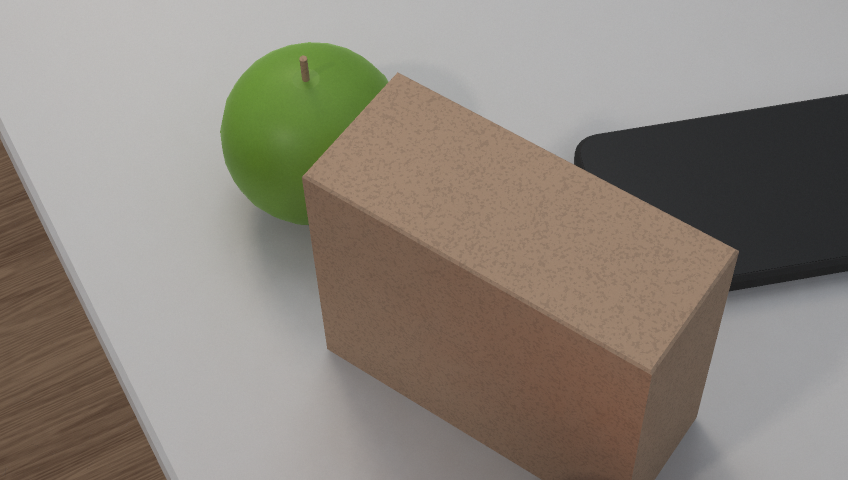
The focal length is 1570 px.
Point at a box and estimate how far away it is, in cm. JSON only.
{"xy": [512, 289], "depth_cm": 41.5}
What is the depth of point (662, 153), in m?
0.550
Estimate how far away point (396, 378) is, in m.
0.500
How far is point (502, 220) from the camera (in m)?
0.427
